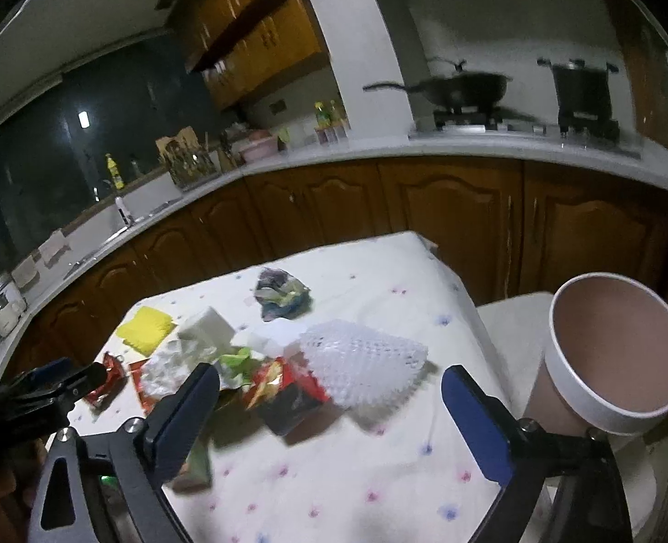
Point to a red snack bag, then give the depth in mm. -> (287, 391), 202 mm
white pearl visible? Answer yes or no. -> No.
